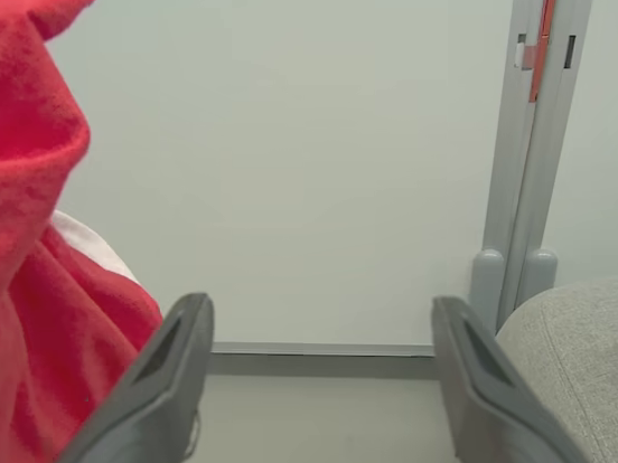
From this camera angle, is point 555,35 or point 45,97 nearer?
point 45,97

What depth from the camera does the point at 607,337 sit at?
377 millimetres

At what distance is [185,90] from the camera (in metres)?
0.663

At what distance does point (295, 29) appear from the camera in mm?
628

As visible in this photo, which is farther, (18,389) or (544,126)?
(544,126)

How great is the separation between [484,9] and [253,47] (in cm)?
25.7

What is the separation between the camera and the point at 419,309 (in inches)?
30.32

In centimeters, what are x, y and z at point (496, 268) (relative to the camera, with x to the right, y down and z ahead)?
(24.7, 5.1, 72.2)

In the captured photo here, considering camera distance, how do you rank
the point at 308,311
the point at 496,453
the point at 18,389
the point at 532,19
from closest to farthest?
the point at 496,453
the point at 18,389
the point at 532,19
the point at 308,311

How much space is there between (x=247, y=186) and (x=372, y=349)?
0.999 feet

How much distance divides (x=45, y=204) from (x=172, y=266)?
62.7 cm

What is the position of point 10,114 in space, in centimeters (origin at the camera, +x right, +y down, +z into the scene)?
(-8.4, -3.3, 15.5)

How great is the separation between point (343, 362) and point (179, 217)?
35.8cm

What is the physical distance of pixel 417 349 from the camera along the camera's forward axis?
79.8 centimetres

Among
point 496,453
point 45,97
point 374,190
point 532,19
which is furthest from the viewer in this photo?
point 374,190

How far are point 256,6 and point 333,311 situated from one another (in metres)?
0.409

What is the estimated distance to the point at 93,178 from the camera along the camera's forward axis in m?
0.718

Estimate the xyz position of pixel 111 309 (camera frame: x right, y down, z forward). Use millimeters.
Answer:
(-75, 30, 205)

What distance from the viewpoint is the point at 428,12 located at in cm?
61.4

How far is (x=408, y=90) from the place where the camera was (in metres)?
0.648

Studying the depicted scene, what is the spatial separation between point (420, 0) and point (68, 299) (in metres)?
0.542

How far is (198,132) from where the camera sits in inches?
26.96

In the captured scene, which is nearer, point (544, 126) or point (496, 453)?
point (496, 453)
